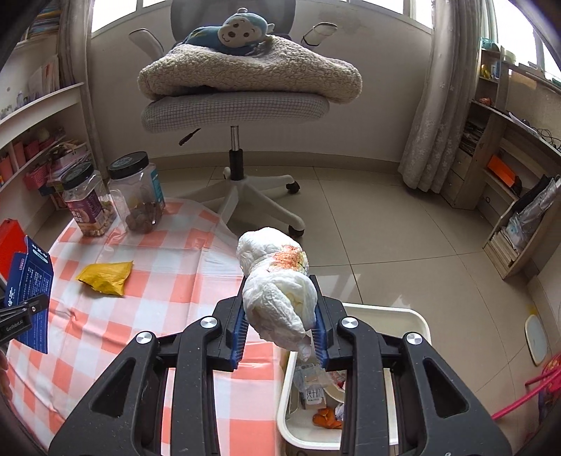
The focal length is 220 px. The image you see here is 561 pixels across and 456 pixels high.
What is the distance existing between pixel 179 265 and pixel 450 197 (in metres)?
1.54

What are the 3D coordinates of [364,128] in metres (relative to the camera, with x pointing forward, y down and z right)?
(1.171, -0.628, 0.524)

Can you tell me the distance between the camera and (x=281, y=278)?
0.305 feet

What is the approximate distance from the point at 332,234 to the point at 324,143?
2.208 feet

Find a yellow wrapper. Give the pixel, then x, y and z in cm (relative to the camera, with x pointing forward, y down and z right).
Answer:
[105, 277], at (30.0, 9.0, -32.8)

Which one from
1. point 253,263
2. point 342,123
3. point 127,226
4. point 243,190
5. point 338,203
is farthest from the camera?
point 342,123

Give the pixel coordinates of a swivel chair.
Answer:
(238, 102)

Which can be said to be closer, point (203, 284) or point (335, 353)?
point (335, 353)

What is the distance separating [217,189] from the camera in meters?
0.82

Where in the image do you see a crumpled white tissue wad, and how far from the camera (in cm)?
(277,281), 9.2 cm

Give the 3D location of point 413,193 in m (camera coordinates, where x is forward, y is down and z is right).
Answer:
(1.177, -0.231, 0.846)

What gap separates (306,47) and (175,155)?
1017mm

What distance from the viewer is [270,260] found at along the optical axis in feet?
0.35

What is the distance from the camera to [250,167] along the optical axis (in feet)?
4.20

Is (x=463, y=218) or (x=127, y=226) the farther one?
(x=463, y=218)

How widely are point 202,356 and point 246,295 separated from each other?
0.04 m

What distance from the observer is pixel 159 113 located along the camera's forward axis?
1.200 feet

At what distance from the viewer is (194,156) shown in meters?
1.23

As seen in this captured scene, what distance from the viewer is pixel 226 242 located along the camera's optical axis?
0.45 m

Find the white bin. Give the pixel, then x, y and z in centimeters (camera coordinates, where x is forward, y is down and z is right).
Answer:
(403, 316), at (30.5, 14.8, 21.1)

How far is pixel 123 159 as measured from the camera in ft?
1.19
